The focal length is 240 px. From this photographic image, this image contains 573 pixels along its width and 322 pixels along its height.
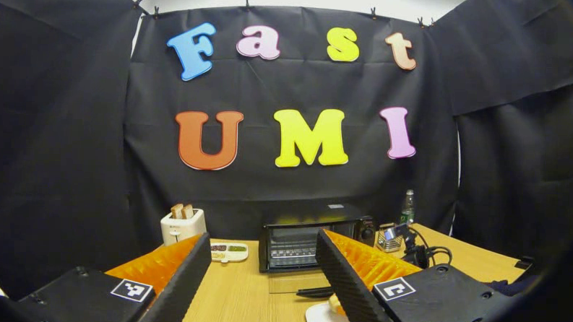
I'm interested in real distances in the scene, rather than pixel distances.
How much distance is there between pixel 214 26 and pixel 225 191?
0.976 meters

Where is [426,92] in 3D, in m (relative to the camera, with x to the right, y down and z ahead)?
(0.774, -0.393, 1.036)

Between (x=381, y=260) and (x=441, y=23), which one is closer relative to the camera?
(x=381, y=260)

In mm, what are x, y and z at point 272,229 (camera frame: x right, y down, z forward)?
(-35, 206, 587)

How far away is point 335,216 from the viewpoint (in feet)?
2.124

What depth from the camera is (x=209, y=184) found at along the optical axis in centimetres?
96.2

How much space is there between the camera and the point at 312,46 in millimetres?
1060

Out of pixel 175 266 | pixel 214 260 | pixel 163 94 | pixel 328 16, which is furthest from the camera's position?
pixel 328 16

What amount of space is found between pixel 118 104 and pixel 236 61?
611 millimetres

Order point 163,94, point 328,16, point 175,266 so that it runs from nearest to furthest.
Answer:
point 175,266 < point 163,94 < point 328,16

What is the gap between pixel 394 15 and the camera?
3.794ft

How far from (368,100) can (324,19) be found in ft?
1.988

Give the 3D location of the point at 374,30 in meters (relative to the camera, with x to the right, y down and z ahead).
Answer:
(0.551, -0.852, 1.094)

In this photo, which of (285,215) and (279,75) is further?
(279,75)

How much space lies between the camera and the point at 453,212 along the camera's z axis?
972 millimetres

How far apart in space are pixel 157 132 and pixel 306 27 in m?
0.995

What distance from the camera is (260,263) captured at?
0.586 m

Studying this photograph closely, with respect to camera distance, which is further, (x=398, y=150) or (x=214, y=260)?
(x=398, y=150)

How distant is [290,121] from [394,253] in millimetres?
755

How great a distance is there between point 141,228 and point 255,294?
711 millimetres

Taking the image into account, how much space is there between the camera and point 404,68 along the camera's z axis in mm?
1056

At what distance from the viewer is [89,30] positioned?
20.92 inches

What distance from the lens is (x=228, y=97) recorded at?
3.272ft
